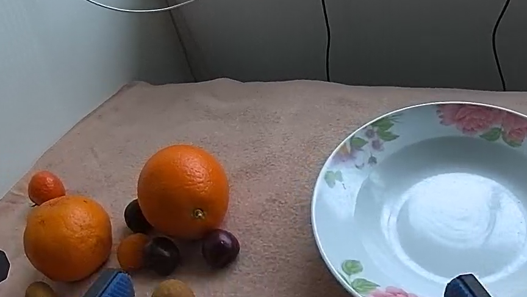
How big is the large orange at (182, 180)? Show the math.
Physical size ≈ 6.2 cm
Edge pixels: (182, 144), (182, 238)
Size in pixels = 238 - 144 = 94 px
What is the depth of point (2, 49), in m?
0.320
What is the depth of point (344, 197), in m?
0.224
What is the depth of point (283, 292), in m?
0.208
